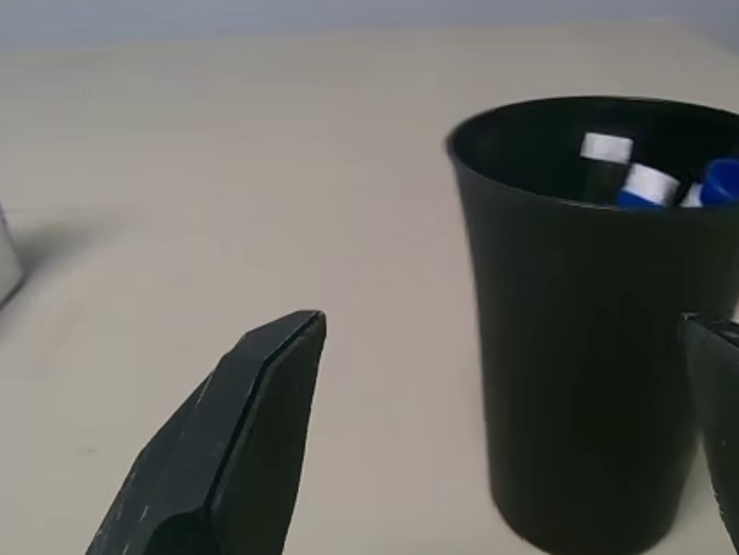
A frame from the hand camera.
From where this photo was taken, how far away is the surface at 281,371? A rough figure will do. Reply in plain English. The range from the camera to the surface at 281,371 is 10 cm.
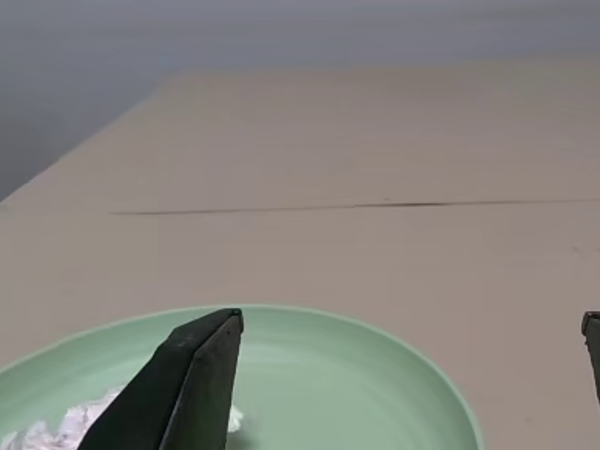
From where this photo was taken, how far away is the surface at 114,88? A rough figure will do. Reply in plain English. The range from the camera to the surface at 114,88 is 145 cm.
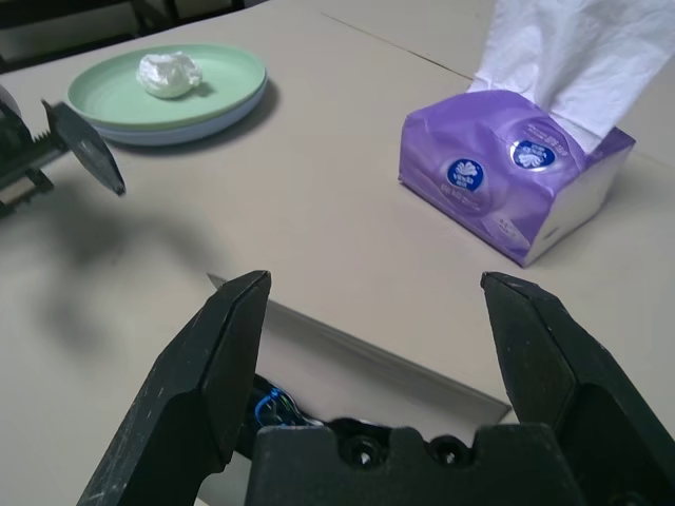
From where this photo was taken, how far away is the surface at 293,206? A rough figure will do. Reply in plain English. The range from the camera to the surface at 293,206 is 32 cm.
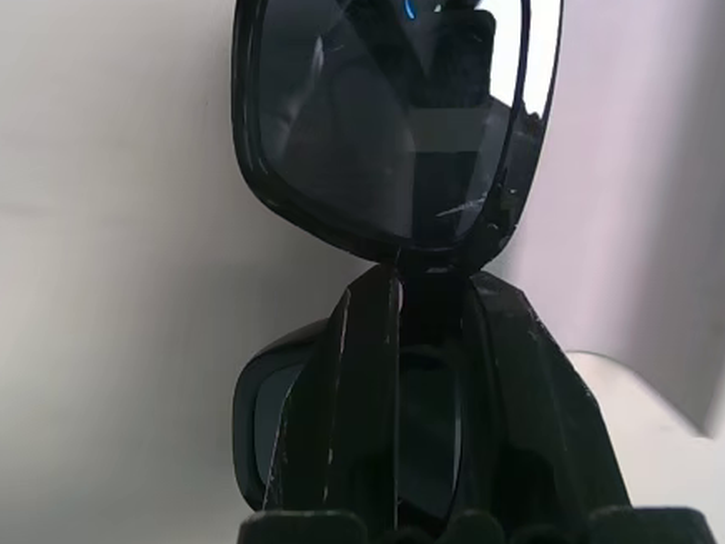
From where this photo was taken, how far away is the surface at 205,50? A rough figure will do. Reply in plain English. The range from the camera to the surface at 205,50 is 16 cm.
